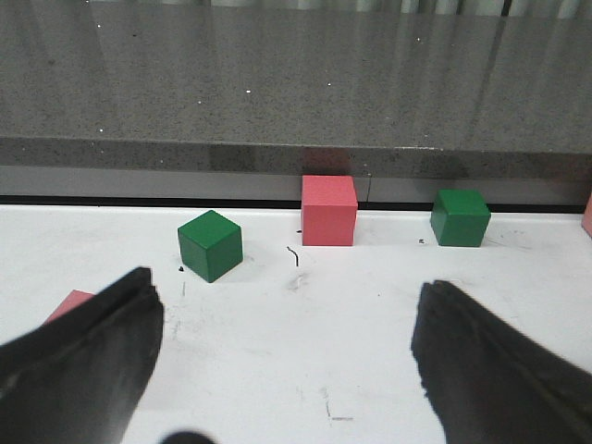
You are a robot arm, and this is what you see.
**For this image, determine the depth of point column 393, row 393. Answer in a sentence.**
The distance from the camera to point column 393, row 393 comes out to 15.1 in.

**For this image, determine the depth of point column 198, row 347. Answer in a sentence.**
The distance from the camera to point column 198, row 347 comes out to 16.3 in.

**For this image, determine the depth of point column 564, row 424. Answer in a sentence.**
The distance from the camera to point column 564, row 424 comes out to 2.5 in.

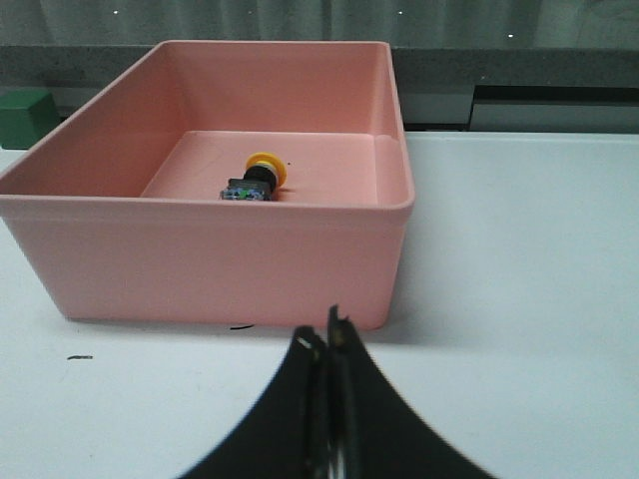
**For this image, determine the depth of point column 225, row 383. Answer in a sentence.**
The distance from the camera to point column 225, row 383 comes out to 11.3 in.

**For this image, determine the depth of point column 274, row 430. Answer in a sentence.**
The distance from the camera to point column 274, row 430 comes out to 2.9 in.

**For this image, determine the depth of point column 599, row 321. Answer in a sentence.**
The distance from the camera to point column 599, row 321 comes out to 12.7 in.

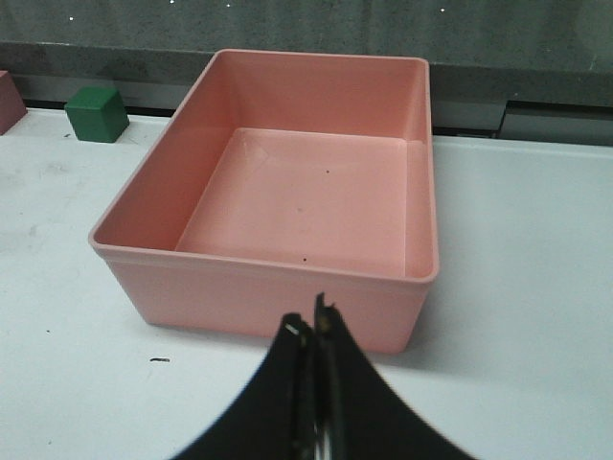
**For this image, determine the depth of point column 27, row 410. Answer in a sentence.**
The distance from the camera to point column 27, row 410 comes out to 13.5 in.

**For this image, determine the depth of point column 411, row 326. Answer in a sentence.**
The distance from the camera to point column 411, row 326 comes out to 13.2 in.

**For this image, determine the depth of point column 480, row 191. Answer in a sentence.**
The distance from the camera to point column 480, row 191 comes out to 20.1 in.

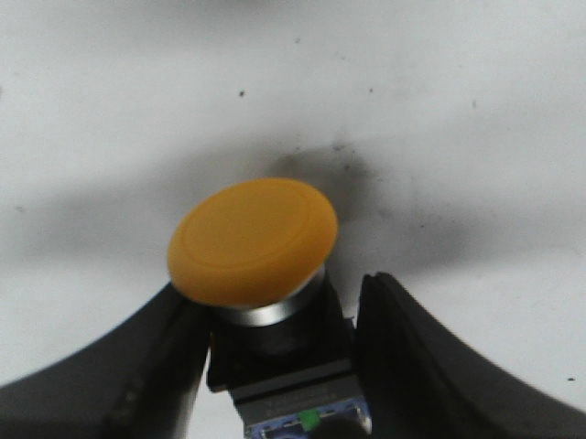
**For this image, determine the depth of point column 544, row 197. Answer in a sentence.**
The distance from the camera to point column 544, row 197 comes out to 5.4 in.

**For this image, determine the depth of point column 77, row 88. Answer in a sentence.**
The distance from the camera to point column 77, row 88 comes out to 4.3 in.

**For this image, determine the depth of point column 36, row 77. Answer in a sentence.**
The distance from the camera to point column 36, row 77 comes out to 4.2 in.

